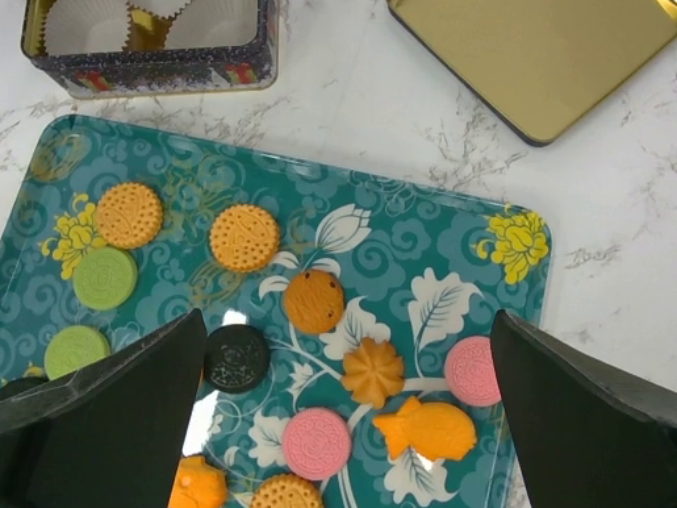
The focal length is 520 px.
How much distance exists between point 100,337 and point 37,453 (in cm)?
30.7

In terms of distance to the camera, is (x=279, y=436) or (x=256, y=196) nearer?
(x=279, y=436)

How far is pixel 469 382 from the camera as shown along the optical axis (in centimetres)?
32.7

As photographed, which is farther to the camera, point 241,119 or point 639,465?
point 241,119

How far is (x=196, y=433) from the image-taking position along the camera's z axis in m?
0.342

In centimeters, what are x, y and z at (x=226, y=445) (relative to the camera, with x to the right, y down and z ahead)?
(-7.3, 12.6, 33.9)

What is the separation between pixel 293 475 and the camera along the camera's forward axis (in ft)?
1.071

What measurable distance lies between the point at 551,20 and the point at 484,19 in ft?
0.165

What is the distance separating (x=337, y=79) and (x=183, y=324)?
11.77 inches

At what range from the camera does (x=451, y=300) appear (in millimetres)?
345

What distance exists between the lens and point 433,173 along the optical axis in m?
0.369

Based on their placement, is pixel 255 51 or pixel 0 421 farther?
pixel 255 51

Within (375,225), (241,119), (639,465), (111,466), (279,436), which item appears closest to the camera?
(639,465)

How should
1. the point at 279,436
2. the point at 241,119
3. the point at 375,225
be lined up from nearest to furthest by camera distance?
the point at 279,436 < the point at 375,225 < the point at 241,119

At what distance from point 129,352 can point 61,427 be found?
3.6cm

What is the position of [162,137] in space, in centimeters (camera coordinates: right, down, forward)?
(-12.9, -8.5, 37.9)

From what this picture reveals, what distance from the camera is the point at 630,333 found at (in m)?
0.334

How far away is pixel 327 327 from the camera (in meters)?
0.342

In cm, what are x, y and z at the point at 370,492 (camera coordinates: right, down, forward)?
(2.0, 15.2, 32.5)

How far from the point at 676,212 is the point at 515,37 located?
17.1 cm

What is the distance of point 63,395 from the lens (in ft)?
0.294

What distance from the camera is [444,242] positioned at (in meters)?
0.353
